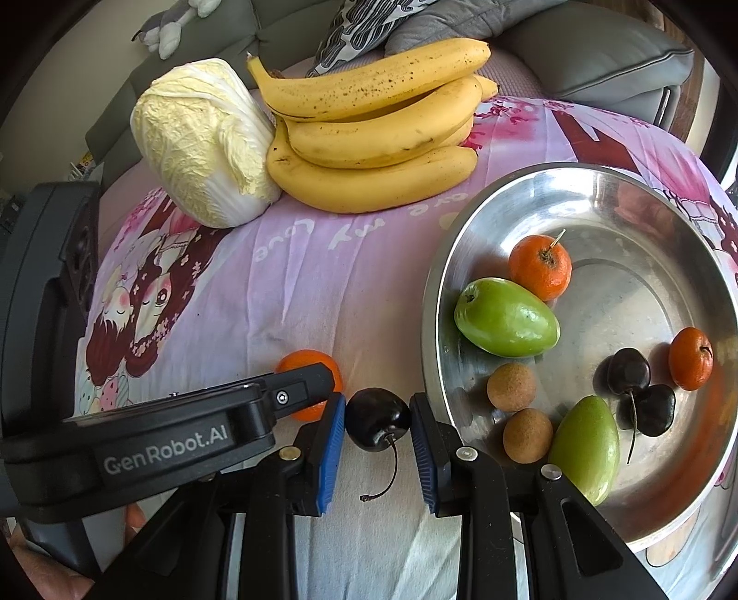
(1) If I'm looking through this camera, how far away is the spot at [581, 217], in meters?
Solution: 0.144 meters, roughly.
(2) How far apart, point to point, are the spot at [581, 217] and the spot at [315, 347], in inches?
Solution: I'd say 7.8 inches.
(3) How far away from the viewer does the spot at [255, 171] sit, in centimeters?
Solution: The spot at [255, 171] sits about 15.3 centimeters away.
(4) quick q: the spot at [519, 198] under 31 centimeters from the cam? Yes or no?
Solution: yes
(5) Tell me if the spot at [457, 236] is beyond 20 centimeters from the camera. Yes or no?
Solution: no
